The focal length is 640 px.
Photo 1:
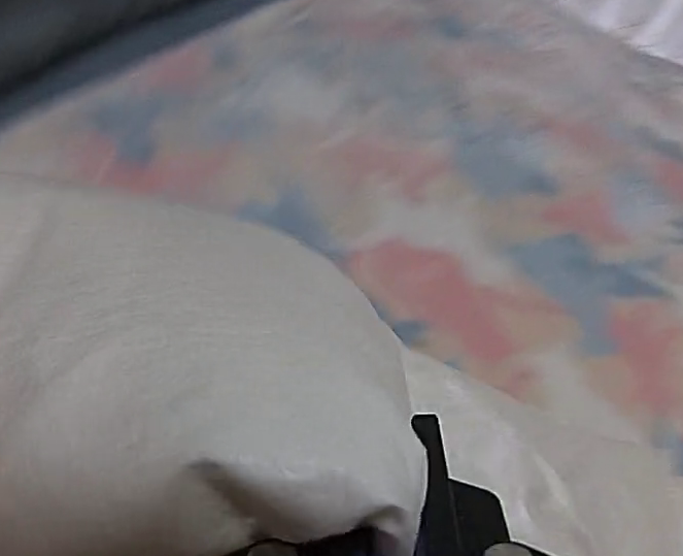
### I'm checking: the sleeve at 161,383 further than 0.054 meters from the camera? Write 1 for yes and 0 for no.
1

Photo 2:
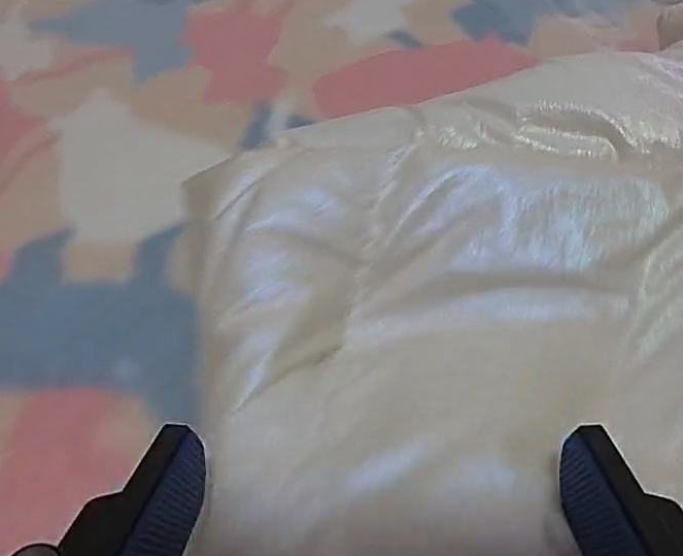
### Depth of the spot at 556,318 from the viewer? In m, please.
Around 0.14 meters

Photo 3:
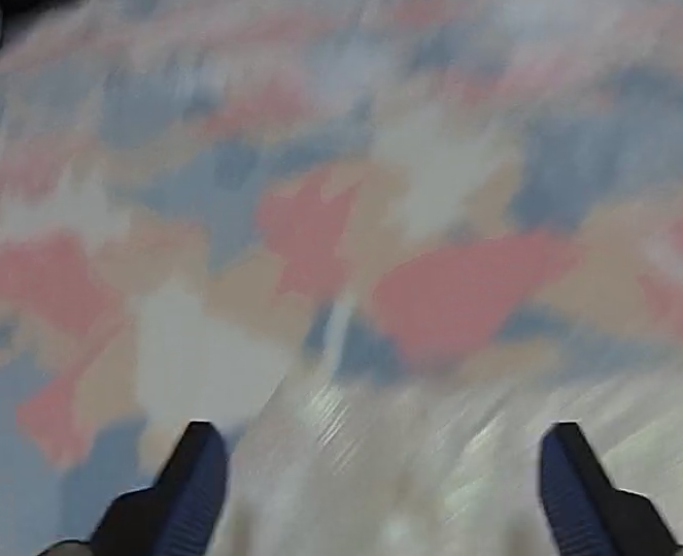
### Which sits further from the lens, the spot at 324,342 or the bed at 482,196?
The bed at 482,196

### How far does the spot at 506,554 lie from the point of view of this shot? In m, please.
Around 0.21 meters

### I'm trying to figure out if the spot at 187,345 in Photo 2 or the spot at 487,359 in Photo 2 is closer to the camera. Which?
The spot at 487,359 in Photo 2

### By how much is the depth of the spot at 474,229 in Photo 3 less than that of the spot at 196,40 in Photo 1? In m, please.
0.23 meters

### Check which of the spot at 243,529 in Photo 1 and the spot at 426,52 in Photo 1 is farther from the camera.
The spot at 426,52 in Photo 1

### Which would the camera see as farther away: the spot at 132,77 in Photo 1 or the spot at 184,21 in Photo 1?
The spot at 184,21 in Photo 1

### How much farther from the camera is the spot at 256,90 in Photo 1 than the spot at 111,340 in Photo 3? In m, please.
0.21 meters

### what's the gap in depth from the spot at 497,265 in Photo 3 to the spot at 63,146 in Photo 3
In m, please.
Around 0.16 meters

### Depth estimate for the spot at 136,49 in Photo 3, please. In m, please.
Around 0.59 meters

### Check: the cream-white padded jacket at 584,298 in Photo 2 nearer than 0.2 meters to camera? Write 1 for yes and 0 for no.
1

